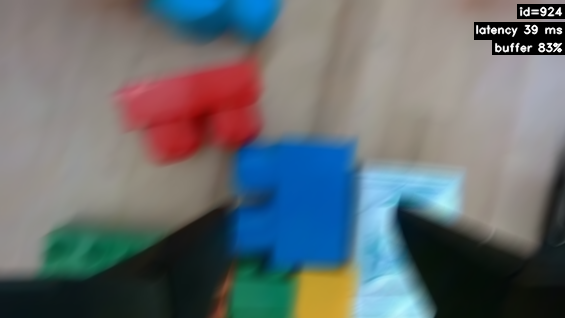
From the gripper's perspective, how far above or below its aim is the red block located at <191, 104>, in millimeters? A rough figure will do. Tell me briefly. Target offset 34 millimeters up.
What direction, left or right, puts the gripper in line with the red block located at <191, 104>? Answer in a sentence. I'm going with left.
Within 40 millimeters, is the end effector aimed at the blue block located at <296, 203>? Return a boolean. True
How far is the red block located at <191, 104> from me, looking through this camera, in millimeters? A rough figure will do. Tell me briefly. Roughly 142 millimeters.
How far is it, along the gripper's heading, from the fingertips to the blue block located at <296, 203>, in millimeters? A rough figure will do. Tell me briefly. 38 millimeters from the fingertips.
